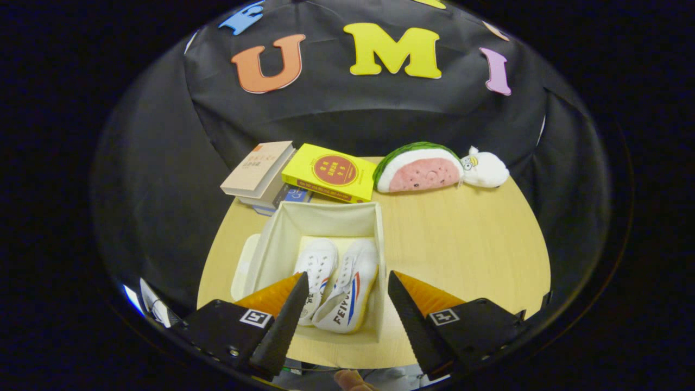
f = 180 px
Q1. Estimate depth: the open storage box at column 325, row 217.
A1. About 0.32 metres from the camera.

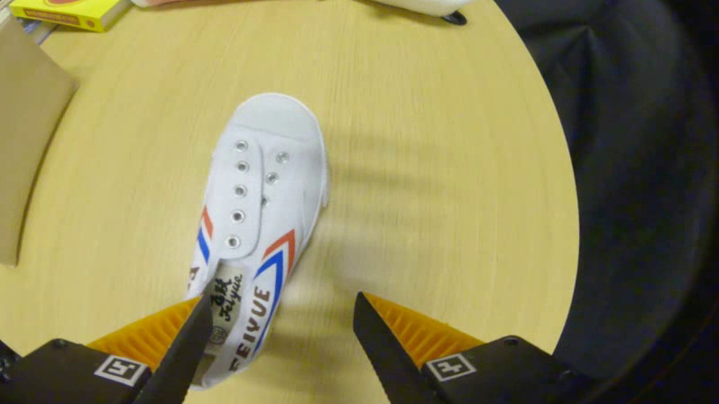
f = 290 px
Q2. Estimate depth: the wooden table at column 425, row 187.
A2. About 0.23 metres from the camera.

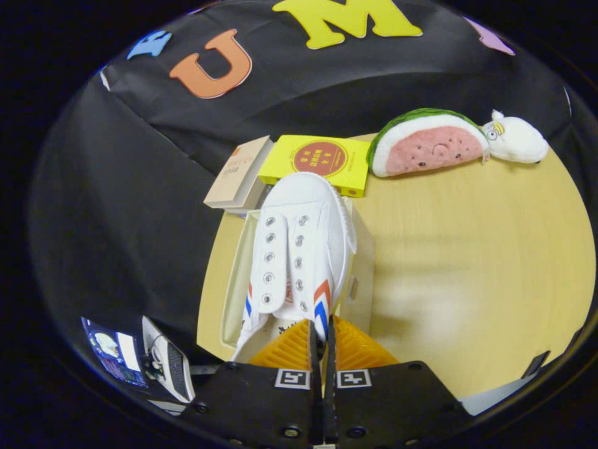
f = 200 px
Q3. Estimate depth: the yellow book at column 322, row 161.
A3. About 0.44 metres from the camera.

